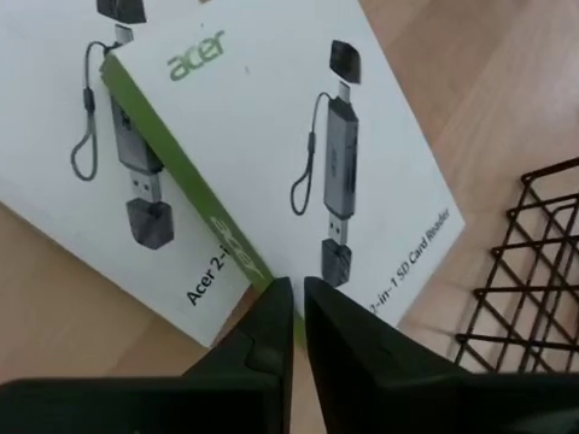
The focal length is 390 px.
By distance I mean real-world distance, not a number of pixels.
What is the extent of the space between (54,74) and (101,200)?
0.036 m

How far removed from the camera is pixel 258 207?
0.103 meters

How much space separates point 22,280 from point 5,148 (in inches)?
1.39

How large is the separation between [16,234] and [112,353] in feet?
0.143

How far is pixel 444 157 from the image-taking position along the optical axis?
19.7 cm

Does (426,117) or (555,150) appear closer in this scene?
(426,117)

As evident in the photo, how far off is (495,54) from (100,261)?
23.1 cm

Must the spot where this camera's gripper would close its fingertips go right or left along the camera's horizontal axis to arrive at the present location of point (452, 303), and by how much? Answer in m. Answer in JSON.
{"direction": "right", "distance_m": 0.076}

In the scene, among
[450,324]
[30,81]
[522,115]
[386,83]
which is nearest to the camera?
[30,81]

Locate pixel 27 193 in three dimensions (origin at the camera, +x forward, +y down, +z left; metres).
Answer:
(0.096, -0.006, 0.068)

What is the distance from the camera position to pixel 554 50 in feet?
0.856

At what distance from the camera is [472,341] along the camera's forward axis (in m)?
0.198

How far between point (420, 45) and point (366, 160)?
0.103 metres

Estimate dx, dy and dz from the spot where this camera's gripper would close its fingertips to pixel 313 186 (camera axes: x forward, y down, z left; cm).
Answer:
(0.3, -2.9, -0.5)

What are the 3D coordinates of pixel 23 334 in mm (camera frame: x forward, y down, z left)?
(99, 32, 72)

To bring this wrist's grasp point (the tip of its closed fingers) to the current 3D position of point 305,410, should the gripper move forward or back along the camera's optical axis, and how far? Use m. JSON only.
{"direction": "forward", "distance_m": 0.034}

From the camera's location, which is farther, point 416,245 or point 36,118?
point 416,245

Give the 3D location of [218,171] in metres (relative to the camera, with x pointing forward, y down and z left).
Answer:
(0.097, -0.011, 0.018)

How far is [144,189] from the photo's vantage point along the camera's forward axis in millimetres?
108

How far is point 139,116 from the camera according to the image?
0.096 meters

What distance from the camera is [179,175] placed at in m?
0.102

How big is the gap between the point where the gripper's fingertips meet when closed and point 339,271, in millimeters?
16

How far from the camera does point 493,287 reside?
210mm

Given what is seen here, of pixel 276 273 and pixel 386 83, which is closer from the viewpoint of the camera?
pixel 276 273

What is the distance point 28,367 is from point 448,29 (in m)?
0.231

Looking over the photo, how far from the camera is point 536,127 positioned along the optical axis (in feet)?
0.798

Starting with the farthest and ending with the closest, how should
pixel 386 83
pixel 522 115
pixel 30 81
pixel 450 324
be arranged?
pixel 522 115 → pixel 450 324 → pixel 386 83 → pixel 30 81
